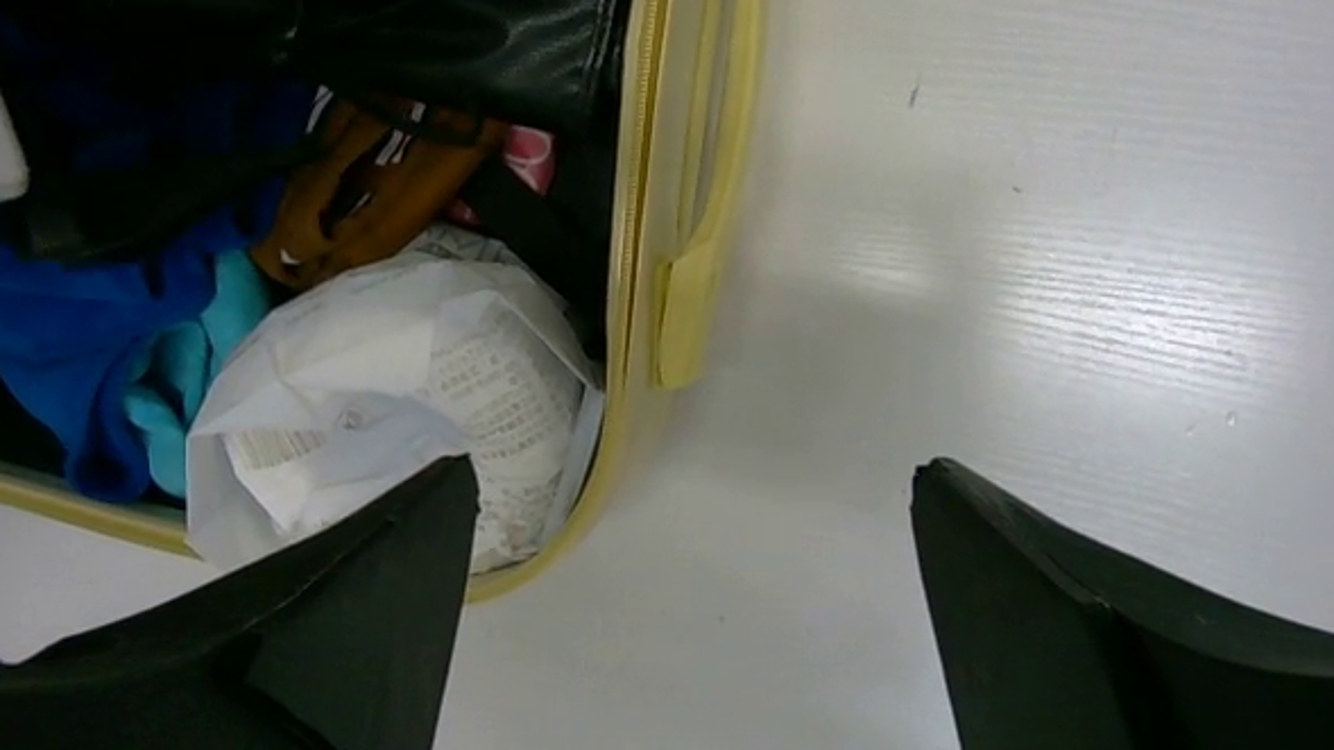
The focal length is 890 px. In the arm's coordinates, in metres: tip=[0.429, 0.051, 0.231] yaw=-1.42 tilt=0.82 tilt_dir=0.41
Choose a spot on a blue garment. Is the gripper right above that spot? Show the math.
Blue garment: at (66, 334)
Spot straight below the gripper: (849, 358)
Offset right in the image ≈ -0.279 m
Offset up in the image ≈ 0.016 m
Image right, in the arm's axes = (cos(yaw), sin(yaw)) = (cos(-1.42), sin(-1.42)) = (0.150, -0.989)
Image up, in the arm's axes = (-sin(yaw), cos(yaw)) = (0.989, 0.150)
Move = offset right · image right + offset up · image up = -0.279 · (0.150, -0.989) + 0.016 · (0.989, 0.150) = (-0.026, 0.278) m
Target = tip + move = (0.429, 0.051) + (-0.026, 0.278) = (0.403, 0.329) m
Distance to move = √((-0.026)² + 0.278²) = 0.279 m
Lined up (within 0.02 m)? 0.279 ≥ 0.02, so no
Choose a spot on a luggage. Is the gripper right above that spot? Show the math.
Luggage: at (594, 16)
Spot straight below the gripper: (849, 358)
Offset right in the image ≈ -0.075 m
Offset up in the image ≈ 0.124 m
Image right, in the arm's axes = (cos(yaw), sin(yaw)) = (cos(-1.42), sin(-1.42)) = (0.150, -0.989)
Image up, in the arm's axes = (-sin(yaw), cos(yaw)) = (0.989, 0.150)
Move = offset right · image right + offset up · image up = -0.075 · (0.150, -0.989) + 0.124 · (0.989, 0.150) = (0.111, 0.093) m
Target = tip + move = (0.429, 0.051) + (0.111, 0.093) = (0.540, 0.144) m
Distance to move = √(0.111² + 0.093²) = 0.145 m
Lined up (within 0.02 m)? 0.145 ≥ 0.02, so no
